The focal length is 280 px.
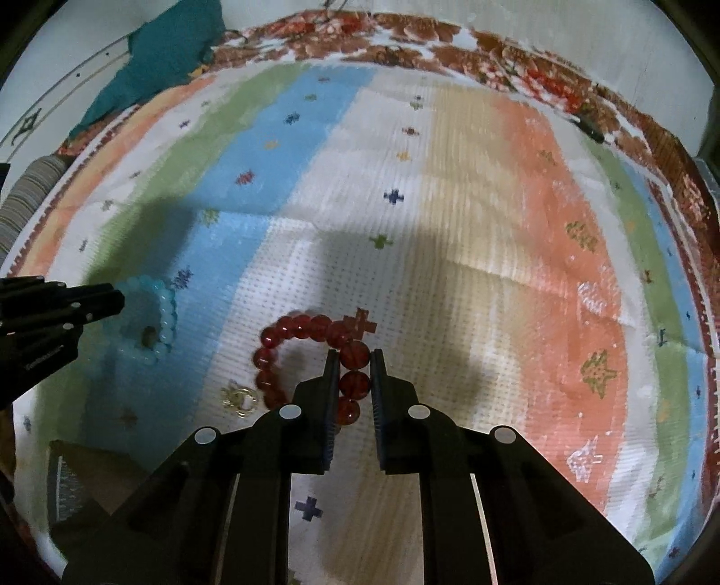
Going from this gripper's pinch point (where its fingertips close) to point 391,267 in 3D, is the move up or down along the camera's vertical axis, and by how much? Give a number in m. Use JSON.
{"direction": "up", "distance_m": 0.053}

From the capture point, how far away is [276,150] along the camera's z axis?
0.808 feet

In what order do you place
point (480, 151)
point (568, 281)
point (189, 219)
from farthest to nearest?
point (480, 151) → point (189, 219) → point (568, 281)

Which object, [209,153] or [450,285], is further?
[209,153]

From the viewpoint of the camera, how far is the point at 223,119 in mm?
289

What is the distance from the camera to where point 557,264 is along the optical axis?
7.29 inches

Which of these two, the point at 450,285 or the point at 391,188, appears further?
the point at 391,188

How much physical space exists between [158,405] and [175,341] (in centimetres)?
4.7

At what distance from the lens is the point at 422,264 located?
7.12 inches

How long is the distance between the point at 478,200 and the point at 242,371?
0.728ft

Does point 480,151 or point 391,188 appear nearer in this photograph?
point 391,188

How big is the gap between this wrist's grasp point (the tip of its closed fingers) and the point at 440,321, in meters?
0.063

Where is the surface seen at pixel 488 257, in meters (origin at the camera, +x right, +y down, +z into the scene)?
(0.094, -0.027, 0.185)

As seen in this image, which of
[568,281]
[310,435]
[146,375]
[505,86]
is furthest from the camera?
[505,86]

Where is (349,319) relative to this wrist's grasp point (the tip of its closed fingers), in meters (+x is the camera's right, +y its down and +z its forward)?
(-0.007, -0.021, 0.035)

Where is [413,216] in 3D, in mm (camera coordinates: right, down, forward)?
(41, -58, 201)

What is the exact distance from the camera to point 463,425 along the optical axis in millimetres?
137

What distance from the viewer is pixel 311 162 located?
23.3cm

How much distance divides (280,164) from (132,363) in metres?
0.215

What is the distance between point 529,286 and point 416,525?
0.574 feet

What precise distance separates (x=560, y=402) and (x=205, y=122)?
49.3 cm

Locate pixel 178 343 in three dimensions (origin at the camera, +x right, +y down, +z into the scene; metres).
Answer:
(-0.123, 0.034, 0.158)

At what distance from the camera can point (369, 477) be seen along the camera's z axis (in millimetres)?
125

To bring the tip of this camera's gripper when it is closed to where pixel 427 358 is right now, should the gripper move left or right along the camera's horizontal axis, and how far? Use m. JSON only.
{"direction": "right", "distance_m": 0.039}

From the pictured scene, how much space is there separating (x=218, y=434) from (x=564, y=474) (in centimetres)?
20.4

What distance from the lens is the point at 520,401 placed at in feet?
0.464

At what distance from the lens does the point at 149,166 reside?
0.250 m
